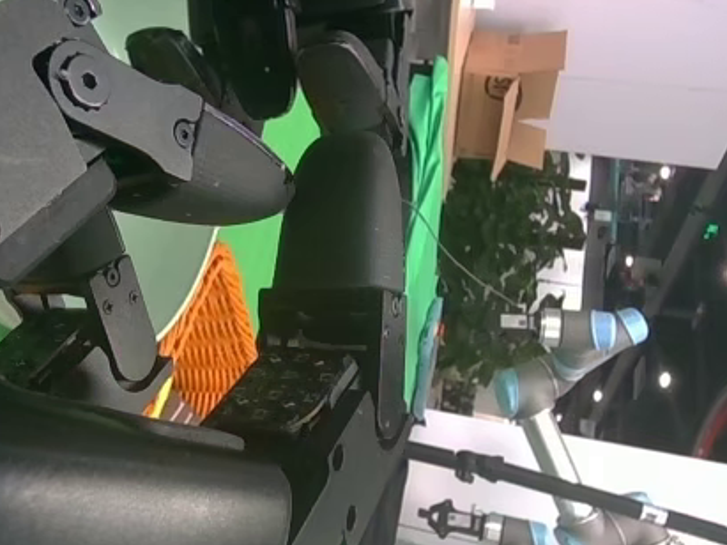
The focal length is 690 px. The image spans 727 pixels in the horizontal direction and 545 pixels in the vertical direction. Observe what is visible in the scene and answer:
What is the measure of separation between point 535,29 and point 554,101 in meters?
0.362

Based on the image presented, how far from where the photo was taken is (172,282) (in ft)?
1.040

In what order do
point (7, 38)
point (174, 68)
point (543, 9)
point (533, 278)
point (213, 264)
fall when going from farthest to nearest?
point (533, 278) > point (543, 9) > point (213, 264) > point (174, 68) > point (7, 38)

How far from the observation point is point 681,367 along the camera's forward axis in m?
5.698

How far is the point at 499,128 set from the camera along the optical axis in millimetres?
2449

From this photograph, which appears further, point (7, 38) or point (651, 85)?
point (651, 85)

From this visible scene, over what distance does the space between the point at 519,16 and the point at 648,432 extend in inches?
164.07

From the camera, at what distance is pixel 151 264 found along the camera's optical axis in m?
0.325

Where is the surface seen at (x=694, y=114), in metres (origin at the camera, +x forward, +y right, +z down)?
(2.678, 1.207, -0.577)

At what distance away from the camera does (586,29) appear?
7.918 feet

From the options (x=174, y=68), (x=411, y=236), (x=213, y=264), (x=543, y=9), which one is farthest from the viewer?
(x=543, y=9)

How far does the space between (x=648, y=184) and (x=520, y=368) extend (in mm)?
4782

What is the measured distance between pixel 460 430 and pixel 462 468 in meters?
1.218

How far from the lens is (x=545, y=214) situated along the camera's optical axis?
450.9 centimetres

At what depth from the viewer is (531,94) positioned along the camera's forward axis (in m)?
2.512

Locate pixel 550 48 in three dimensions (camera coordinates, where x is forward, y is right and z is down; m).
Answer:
(2.383, 0.613, -0.736)

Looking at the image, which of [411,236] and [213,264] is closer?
[213,264]

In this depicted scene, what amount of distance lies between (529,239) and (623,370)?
195.6cm

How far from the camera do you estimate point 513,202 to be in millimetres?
4325

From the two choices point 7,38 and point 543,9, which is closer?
point 7,38

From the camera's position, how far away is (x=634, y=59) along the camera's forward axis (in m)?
2.490

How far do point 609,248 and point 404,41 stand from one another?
19.675 feet

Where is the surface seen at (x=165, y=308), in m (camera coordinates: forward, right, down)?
(0.306, -0.090, 0.017)
